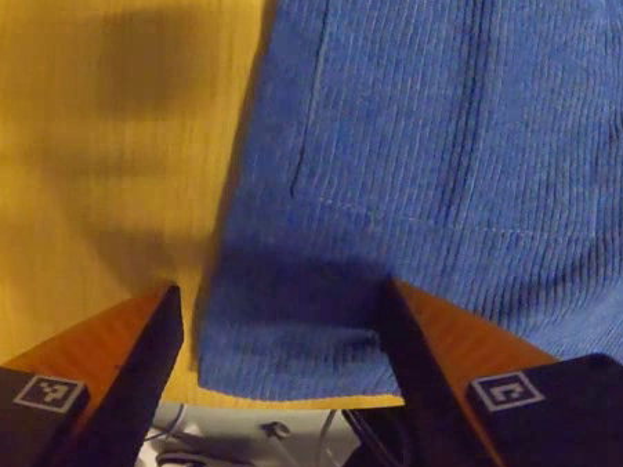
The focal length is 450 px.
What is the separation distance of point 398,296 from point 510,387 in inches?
2.51

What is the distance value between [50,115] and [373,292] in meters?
0.143

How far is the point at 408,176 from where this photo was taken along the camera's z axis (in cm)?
15.0

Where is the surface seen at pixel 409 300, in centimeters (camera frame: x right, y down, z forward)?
(3.2, 2.6, 14.1)

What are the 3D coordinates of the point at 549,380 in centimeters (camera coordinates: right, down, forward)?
(5.4, 4.1, 8.6)

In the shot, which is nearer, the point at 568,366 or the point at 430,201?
the point at 568,366

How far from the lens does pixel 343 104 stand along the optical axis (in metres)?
0.142

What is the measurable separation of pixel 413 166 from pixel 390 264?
0.134 feet

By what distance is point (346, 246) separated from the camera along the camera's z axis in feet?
0.513

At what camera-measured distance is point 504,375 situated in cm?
9.1

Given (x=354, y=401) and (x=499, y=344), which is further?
(x=354, y=401)

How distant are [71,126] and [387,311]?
139 millimetres

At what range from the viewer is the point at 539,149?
0.150 metres

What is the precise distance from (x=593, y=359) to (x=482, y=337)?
0.034 m

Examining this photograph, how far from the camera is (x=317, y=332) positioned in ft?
0.546

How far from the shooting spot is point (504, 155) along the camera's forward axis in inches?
5.87

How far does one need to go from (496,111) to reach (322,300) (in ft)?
0.328

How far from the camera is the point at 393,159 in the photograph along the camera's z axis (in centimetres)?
14.8

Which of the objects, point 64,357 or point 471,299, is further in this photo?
point 471,299

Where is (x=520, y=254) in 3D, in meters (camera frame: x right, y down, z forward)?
(0.081, 0.013, 0.160)

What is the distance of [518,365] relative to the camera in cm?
10.1
